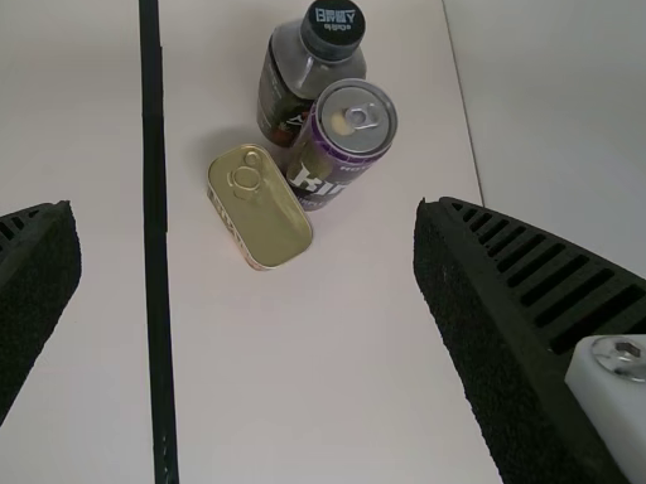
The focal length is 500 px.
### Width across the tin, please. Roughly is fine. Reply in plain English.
The tin is approximately 60 millimetres in width.

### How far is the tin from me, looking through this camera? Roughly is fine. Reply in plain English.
The range from the camera to the tin is 396 millimetres.

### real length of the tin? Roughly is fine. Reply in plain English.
In real life, the tin is about 99 millimetres long.

